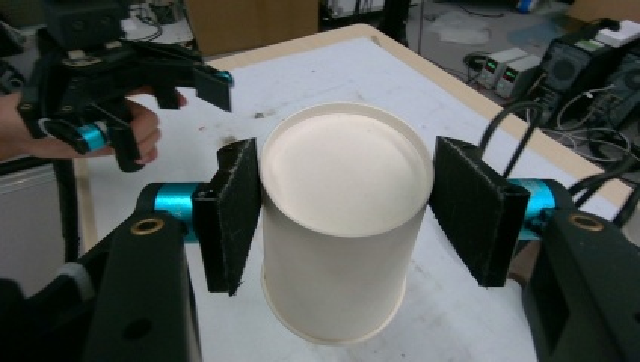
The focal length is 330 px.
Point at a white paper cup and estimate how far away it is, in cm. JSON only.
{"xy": [347, 166], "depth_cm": 10.5}
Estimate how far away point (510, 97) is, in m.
1.614
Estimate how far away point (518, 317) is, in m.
0.281
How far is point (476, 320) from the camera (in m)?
0.280
